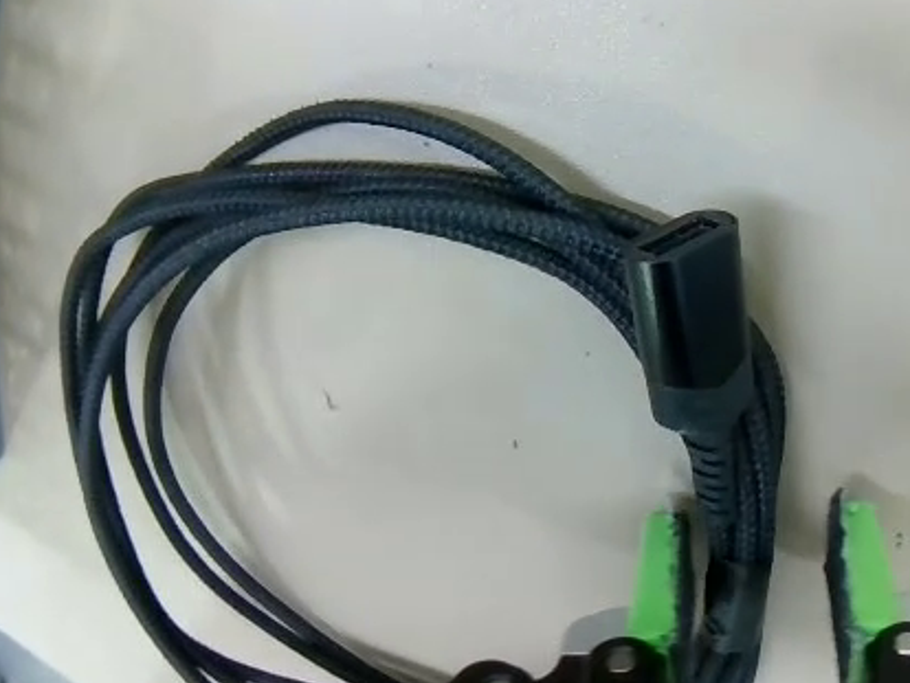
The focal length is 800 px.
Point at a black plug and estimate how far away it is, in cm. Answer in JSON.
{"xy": [682, 266], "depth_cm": 11.8}
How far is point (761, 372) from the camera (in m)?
0.141
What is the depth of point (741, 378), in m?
0.131
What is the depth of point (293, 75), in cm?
14.9
